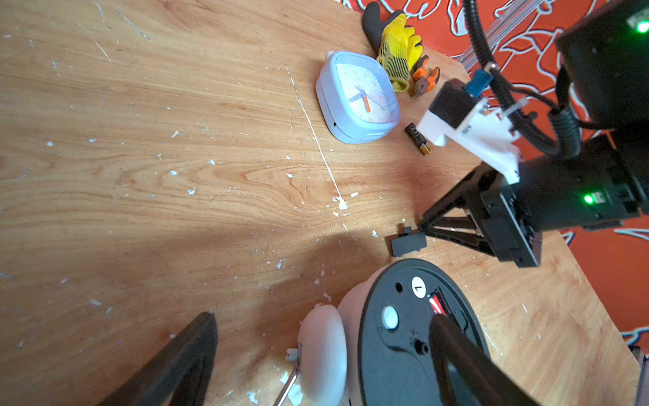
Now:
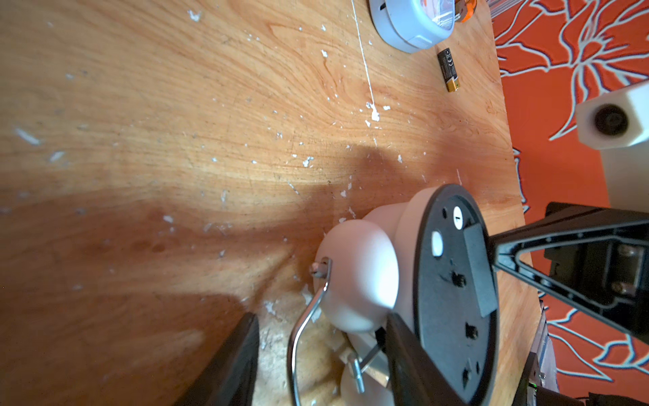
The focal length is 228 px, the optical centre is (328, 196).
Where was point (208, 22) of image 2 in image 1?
[200, 192]
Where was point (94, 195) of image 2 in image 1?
[127, 330]
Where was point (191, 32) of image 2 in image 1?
[189, 203]
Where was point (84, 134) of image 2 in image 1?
[124, 291]
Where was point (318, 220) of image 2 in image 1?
[294, 311]
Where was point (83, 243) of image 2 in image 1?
[119, 365]
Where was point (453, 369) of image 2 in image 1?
out of view
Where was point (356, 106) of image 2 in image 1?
[323, 204]
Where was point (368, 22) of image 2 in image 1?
[328, 135]
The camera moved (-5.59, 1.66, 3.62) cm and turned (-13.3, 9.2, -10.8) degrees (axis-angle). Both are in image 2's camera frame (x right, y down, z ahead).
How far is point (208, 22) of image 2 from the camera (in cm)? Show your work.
In image 1: (200, 192)
Lens distortion: small, but non-square pixels can throw off triangulation
Estimated depth ≈ 10.5 cm
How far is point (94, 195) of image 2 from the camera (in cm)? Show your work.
In image 1: (127, 330)
Lens distortion: small, but non-square pixels can throw off triangulation
Estimated depth ≈ 7.3 cm
